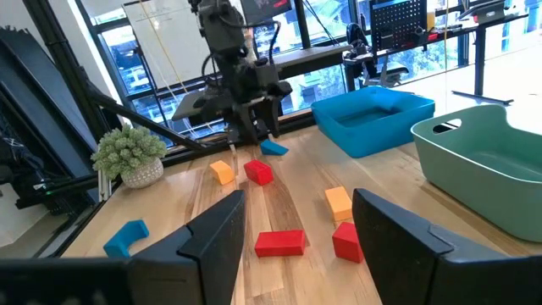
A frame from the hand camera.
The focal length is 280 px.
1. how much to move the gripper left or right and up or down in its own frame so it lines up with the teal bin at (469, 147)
right 289mm; down 85mm
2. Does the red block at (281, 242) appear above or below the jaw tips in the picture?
below
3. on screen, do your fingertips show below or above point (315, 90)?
below
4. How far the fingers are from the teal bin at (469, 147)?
429mm
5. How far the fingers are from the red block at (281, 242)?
248mm
